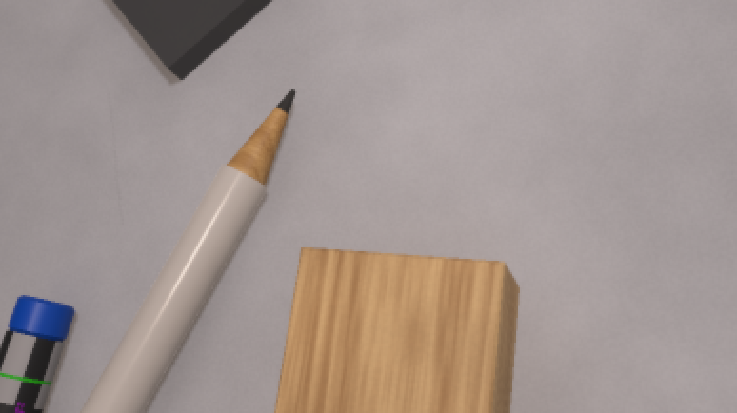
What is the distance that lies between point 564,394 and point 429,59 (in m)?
0.093

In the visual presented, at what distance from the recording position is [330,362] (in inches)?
6.52

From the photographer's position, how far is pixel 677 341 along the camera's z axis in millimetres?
177

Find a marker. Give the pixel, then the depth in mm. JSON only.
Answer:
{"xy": [160, 322], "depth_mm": 200}

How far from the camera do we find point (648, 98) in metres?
0.193

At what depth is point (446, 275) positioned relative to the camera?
164 millimetres

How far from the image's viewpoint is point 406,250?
0.657 feet

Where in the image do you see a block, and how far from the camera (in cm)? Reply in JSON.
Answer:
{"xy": [393, 383], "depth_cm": 16.1}

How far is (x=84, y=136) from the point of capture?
9.39 inches

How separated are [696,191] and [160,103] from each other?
0.488ft

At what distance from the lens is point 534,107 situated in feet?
0.660

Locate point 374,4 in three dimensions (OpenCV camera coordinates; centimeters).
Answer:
(0.2, -5.7, 22.3)

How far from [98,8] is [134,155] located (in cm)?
5.5

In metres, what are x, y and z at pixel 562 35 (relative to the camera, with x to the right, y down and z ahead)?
(0.051, -0.045, 0.204)

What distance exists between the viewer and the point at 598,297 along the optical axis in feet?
0.604
